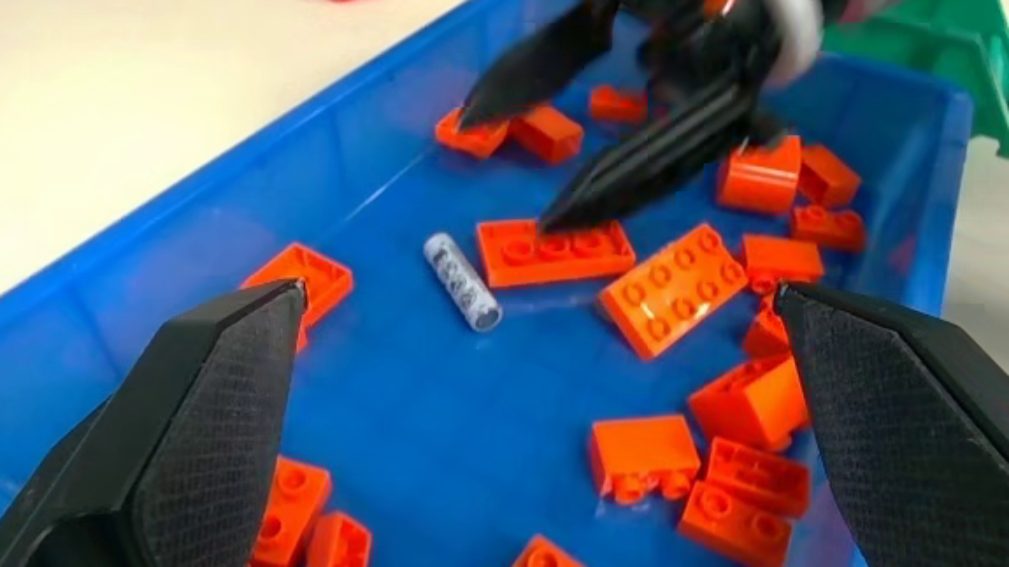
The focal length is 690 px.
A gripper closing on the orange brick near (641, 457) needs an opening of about 0.9 inches.
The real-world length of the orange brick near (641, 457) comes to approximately 1.3 inches.
